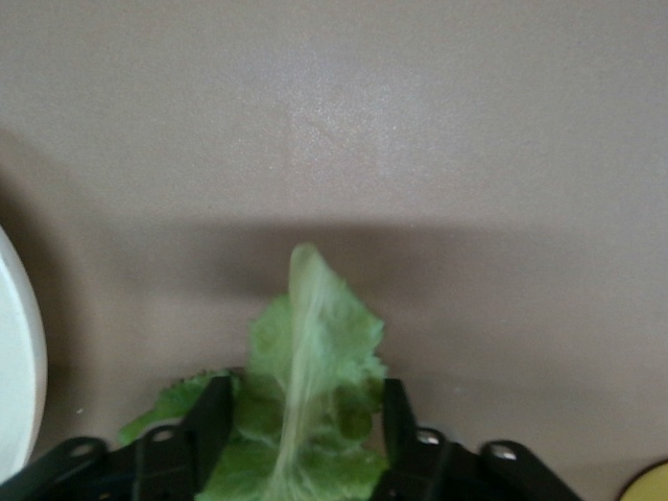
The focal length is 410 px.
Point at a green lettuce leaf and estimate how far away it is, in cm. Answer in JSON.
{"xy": [309, 394], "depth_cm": 13.6}
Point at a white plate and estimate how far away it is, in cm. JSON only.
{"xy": [22, 333], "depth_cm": 14.0}
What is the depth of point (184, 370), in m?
0.166
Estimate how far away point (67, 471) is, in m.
0.098
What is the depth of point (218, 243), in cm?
15.8
